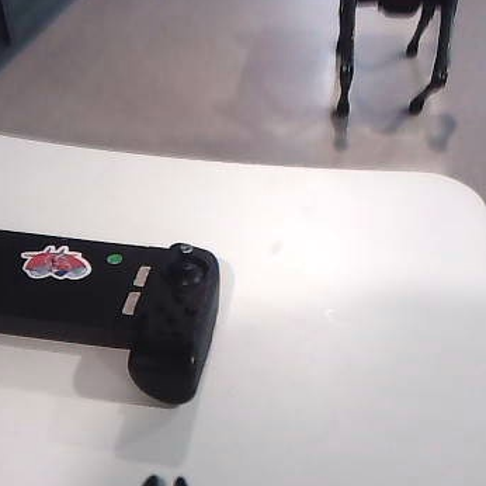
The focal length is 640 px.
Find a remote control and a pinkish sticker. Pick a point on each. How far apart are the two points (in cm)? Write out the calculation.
Remote control: at (142, 299), depth ≈ 39.0 cm
Pinkish sticker: at (55, 261), depth ≈ 43.0 cm
Offset in the image plane ≈ 6.7 cm
Depth offset = 43.0 − 39.0 = 4.0 cm
Distance = √(offset in the image plane² + depth offset²) = √(6.7² + 4.0²) = 7.8 cm
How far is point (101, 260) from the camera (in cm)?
43.2
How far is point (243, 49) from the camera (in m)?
2.39
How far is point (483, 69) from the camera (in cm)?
225.2
